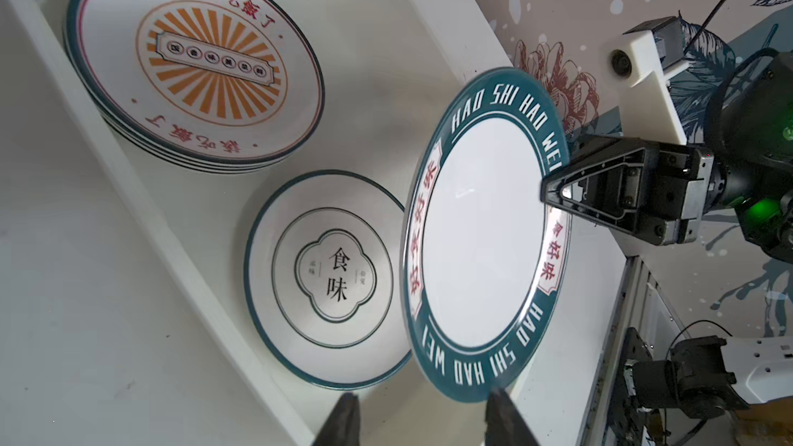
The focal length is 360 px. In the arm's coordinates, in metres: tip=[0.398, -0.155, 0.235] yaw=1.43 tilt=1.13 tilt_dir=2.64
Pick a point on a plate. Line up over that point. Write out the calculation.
Plate: at (484, 249)
Where the gripper would land: (220, 427)
Offset right in the image ≈ 0.094 m
Offset up in the image ≈ 0.086 m
Image right, in the arm's axes = (cos(yaw), sin(yaw)) = (cos(1.43), sin(1.43)) = (0.140, 0.990)
Image up, in the arm's axes = (-sin(yaw), cos(yaw)) = (-0.990, 0.140)
Move = offset right × image right + offset up × image up = 0.094 × (0.140, 0.990) + 0.086 × (-0.990, 0.140) = (-0.072, 0.105) m
Target = tip + move = (0.398, -0.155) + (-0.072, 0.105) = (0.326, -0.050) m
Distance to move = √((-0.072)² + 0.105²) = 0.127 m
Lined up before moving (within 0.02 m)? 0.127 ≥ 0.02, so no
